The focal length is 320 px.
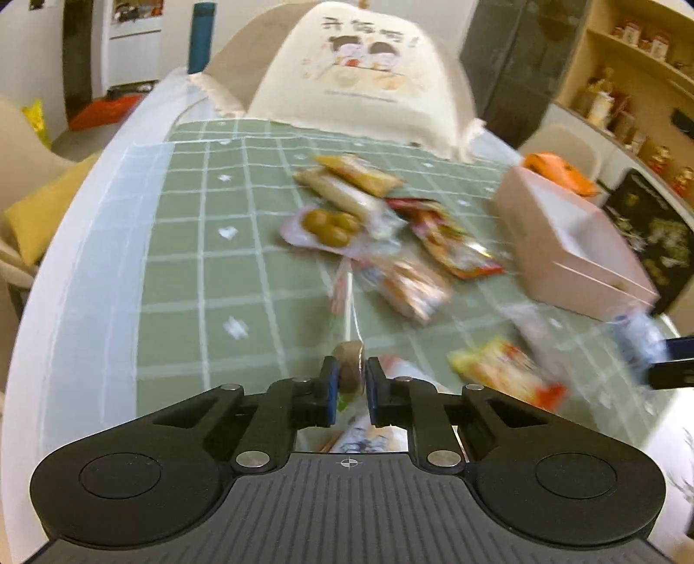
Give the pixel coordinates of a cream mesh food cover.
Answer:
(365, 83)

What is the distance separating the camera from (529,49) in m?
1.067

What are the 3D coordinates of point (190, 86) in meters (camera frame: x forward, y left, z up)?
(0.537, 0.336, 0.434)

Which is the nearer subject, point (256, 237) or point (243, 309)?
point (243, 309)

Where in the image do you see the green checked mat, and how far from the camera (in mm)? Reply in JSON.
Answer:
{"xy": [195, 269], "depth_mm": 227}

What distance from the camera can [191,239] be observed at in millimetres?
246

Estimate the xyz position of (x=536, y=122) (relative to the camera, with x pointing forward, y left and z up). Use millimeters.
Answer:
(1169, -873, 769)

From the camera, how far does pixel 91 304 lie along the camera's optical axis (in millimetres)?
183

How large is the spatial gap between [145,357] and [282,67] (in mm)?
461

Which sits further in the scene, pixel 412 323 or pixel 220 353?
pixel 412 323

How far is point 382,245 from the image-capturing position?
27.7 cm

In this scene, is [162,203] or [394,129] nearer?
[162,203]

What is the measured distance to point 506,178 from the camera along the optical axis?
1.220ft

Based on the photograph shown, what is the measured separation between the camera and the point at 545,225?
28.4cm

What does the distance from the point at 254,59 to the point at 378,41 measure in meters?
0.228

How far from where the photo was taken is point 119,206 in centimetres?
25.4

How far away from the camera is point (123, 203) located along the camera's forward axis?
257 millimetres

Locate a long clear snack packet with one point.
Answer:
(347,303)

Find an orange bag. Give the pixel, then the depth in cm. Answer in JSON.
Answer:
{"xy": [559, 167], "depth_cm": 44.9}

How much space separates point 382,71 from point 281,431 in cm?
54.1

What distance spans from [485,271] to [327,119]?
13.16 inches
